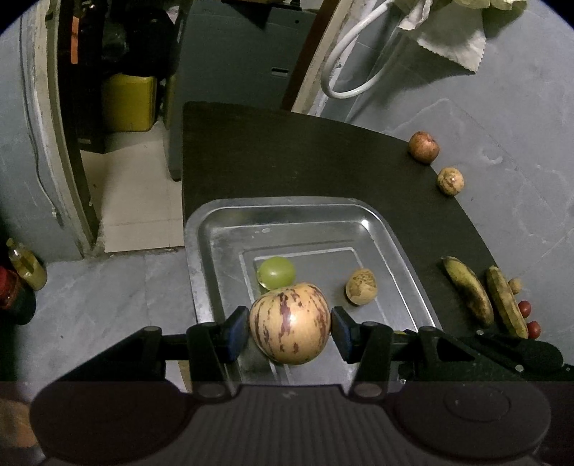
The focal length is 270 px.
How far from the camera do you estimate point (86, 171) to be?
40.11 inches

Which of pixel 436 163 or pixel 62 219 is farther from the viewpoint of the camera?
pixel 62 219

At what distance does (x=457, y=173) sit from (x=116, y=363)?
0.516 metres

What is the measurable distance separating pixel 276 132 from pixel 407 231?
215 millimetres

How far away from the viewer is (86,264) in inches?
32.17

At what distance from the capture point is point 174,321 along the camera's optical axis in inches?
33.14

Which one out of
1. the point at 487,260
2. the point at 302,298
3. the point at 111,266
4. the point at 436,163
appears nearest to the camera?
the point at 302,298

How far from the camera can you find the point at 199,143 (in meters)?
0.273

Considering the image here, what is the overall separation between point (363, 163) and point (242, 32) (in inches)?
29.83

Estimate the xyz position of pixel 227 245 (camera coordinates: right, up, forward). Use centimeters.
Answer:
(-5.1, 0.2, 21.1)

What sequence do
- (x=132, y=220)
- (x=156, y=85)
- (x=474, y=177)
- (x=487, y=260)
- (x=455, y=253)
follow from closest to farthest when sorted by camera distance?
(x=455, y=253)
(x=487, y=260)
(x=474, y=177)
(x=132, y=220)
(x=156, y=85)

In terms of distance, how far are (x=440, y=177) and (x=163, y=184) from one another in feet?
3.782

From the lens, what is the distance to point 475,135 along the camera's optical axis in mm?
381

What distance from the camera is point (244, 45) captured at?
74.0cm

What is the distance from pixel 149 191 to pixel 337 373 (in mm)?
1196

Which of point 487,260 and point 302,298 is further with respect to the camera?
point 487,260

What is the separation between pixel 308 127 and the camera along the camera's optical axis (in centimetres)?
37.5

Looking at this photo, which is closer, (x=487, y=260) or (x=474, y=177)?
(x=487, y=260)

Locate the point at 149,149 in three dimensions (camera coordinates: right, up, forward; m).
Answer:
(-0.773, 0.542, 1.241)

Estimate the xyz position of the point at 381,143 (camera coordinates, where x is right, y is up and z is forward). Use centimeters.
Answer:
(16.7, 19.3, 44.2)

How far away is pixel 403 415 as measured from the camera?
0.046 m

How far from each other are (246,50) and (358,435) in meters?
1.054

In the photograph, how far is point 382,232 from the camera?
27.0 centimetres
